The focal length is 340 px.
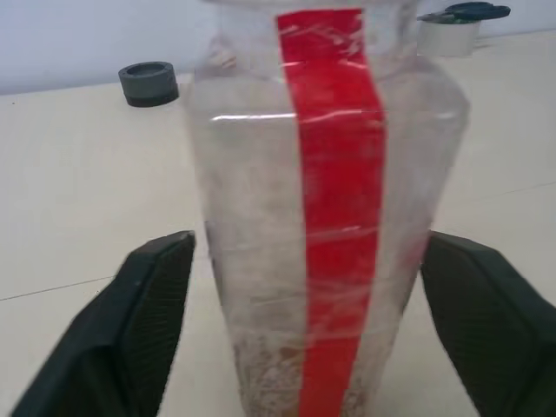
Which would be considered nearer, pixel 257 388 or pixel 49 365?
pixel 49 365

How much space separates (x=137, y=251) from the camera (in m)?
0.077

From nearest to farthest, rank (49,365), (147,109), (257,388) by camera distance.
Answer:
(49,365)
(257,388)
(147,109)

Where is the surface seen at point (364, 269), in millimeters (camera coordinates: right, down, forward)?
(17, 12, 67)

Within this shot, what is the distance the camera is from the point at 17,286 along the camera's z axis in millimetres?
193

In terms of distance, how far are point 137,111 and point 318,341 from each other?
15.63 inches

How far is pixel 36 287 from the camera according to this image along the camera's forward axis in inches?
7.54

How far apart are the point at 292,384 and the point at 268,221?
0.153ft

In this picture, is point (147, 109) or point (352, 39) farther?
point (147, 109)

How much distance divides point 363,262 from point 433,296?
33 mm

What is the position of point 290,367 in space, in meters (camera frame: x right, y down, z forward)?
(0.003, 0.038, 0.081)

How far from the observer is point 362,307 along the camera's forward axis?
2.78 inches

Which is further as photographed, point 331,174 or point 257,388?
point 257,388

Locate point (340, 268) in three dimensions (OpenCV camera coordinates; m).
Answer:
(0.012, 0.011, 0.066)

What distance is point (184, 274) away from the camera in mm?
88

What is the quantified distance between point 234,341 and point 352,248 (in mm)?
40

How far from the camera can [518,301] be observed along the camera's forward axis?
2.43 inches

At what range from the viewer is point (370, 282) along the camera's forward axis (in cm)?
6.9

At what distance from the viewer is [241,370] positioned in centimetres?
9.1

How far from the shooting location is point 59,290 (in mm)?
188

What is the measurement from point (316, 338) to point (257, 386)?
2.8cm

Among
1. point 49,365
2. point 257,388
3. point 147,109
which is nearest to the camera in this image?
point 49,365
